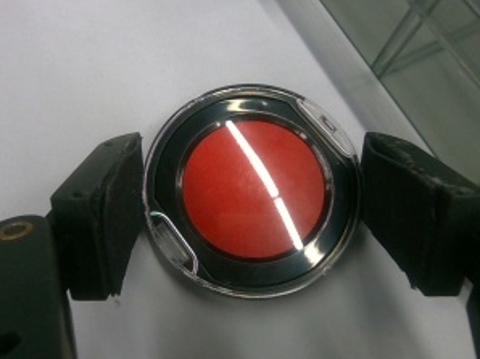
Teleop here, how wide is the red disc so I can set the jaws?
3.7 cm

